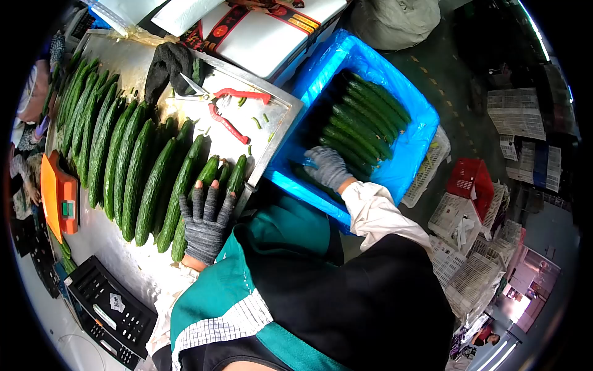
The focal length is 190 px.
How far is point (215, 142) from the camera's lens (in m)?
0.376

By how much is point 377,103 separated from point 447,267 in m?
1.479

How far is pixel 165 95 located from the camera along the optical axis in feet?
1.088

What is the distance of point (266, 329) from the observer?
0.135 metres

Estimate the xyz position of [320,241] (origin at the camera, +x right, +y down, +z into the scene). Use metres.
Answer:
(0.046, 0.106, 0.356)

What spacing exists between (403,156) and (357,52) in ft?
1.123

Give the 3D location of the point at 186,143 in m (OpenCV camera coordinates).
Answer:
(-0.232, -0.092, 0.343)

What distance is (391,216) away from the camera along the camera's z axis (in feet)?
1.105

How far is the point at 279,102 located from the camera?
0.362 m

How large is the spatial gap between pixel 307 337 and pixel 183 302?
185 mm

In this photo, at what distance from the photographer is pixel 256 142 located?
382 mm

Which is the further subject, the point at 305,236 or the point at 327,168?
the point at 327,168

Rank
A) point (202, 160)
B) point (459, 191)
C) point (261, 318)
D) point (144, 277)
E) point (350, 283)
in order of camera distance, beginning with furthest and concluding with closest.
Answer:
1. point (459, 191)
2. point (144, 277)
3. point (202, 160)
4. point (350, 283)
5. point (261, 318)

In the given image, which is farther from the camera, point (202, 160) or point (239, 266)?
point (202, 160)

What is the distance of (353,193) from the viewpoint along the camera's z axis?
1.320ft

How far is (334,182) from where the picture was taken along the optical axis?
44.2cm

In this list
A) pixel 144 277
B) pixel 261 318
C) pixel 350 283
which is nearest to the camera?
pixel 261 318

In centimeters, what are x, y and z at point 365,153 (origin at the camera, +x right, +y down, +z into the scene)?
(22.3, -10.8, 57.8)

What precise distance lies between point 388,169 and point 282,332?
22.58 inches

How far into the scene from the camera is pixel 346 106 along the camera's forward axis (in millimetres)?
539

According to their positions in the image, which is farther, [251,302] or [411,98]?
[411,98]

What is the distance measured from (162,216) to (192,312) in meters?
0.249

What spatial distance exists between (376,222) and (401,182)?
0.656 feet
